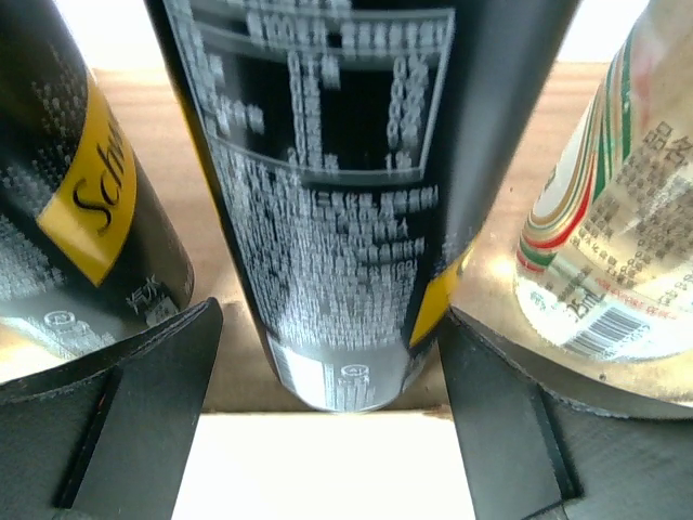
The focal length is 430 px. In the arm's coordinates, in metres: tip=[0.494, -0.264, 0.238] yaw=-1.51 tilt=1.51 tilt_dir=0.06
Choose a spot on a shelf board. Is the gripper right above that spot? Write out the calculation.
Shelf board: at (233, 375)
Spot straight below the gripper: (327, 319)
Gap right in the image ≈ -0.031 m
Gap up in the image ≈ -0.021 m
Image right, in the arm's axes = (cos(yaw), sin(yaw)) = (cos(-1.51), sin(-1.51)) = (0.061, -0.998)
Image up, in the arm's axes = (-sin(yaw), cos(yaw)) = (0.998, 0.061)
Move = gap right · image right + gap up · image up = -0.031 · (0.061, -0.998) + (-0.021) · (0.998, 0.061) = (-0.023, 0.030) m
Goal = tip + move = (0.494, -0.264) + (-0.023, 0.030) = (0.471, -0.234) m
Distance to move = √((-0.023)² + 0.030²) = 0.038 m
Lined up (within 0.02 m)? 0.038 ≥ 0.02, so no
